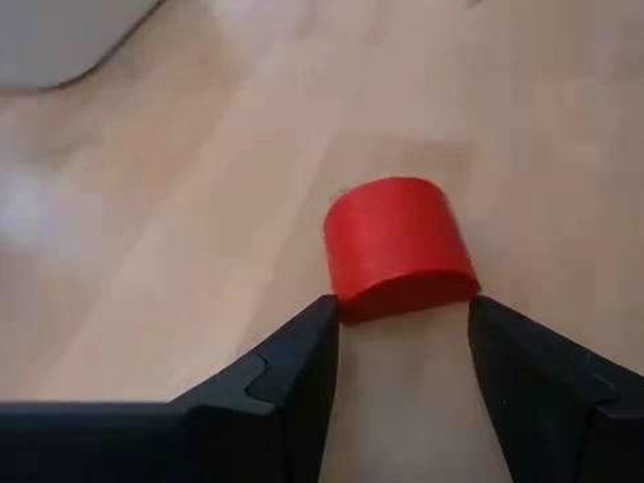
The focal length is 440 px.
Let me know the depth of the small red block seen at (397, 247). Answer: 106 millimetres
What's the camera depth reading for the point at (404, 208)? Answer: 112 millimetres
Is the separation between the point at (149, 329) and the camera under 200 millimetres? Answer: Yes
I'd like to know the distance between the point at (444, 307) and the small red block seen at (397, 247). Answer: 22 millimetres
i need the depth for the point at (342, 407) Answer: 102 millimetres
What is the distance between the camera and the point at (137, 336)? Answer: 122 millimetres
